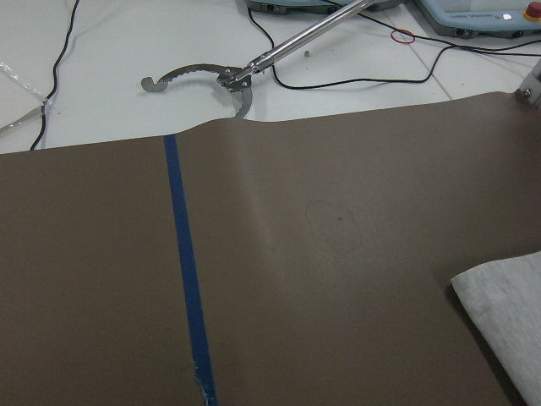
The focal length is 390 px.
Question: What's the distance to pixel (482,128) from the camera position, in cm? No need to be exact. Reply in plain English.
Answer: Pixel (482,128) is at a depth of 39 cm.

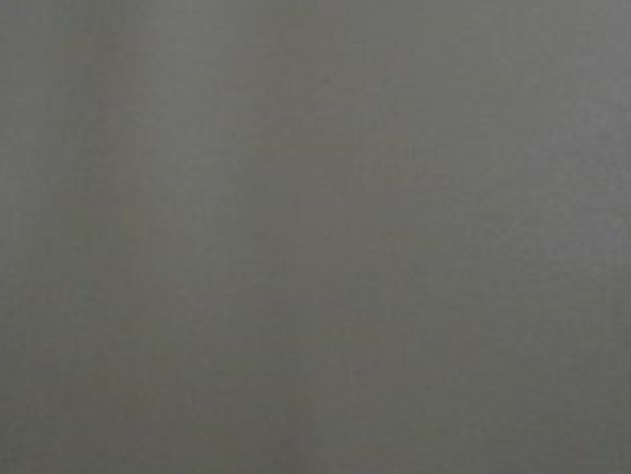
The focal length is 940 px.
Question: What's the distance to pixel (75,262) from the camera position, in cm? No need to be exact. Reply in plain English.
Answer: Pixel (75,262) is at a depth of 27 cm.

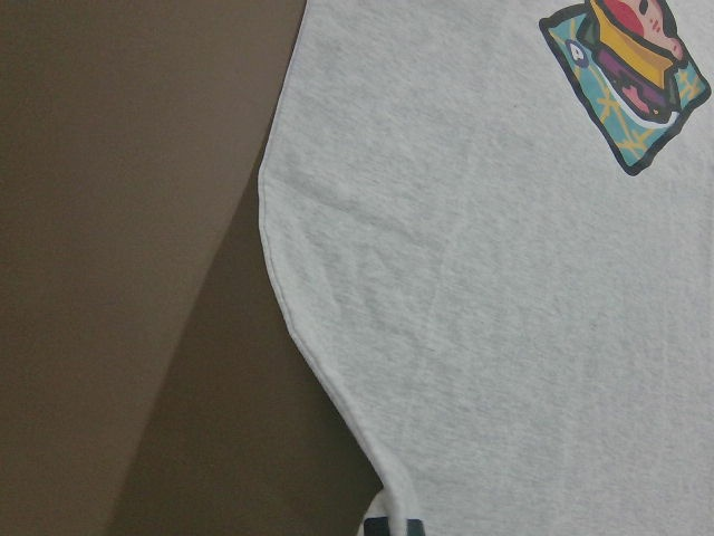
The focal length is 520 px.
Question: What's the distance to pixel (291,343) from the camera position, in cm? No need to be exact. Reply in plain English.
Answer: Pixel (291,343) is at a depth of 25 cm.

